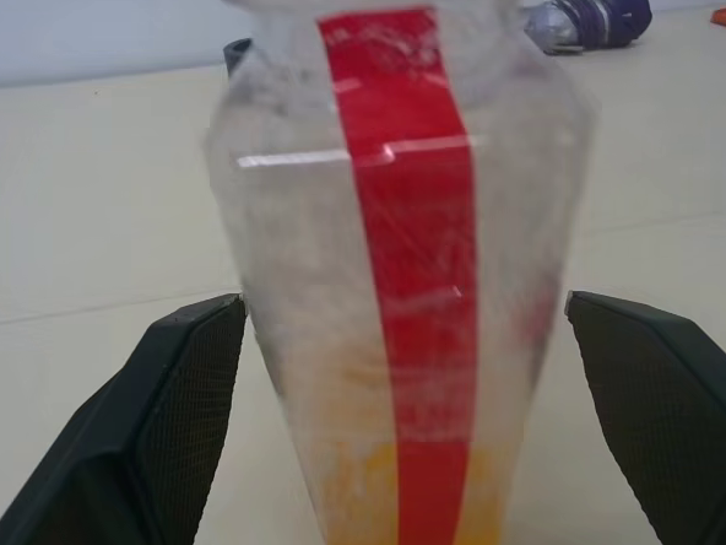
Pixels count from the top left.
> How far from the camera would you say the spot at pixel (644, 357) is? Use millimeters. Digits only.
75
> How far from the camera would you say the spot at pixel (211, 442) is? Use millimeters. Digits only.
78
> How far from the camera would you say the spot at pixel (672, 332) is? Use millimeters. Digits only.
73
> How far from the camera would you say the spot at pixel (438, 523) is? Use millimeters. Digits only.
88
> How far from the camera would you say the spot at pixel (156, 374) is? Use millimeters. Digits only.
66
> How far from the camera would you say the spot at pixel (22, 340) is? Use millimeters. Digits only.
214
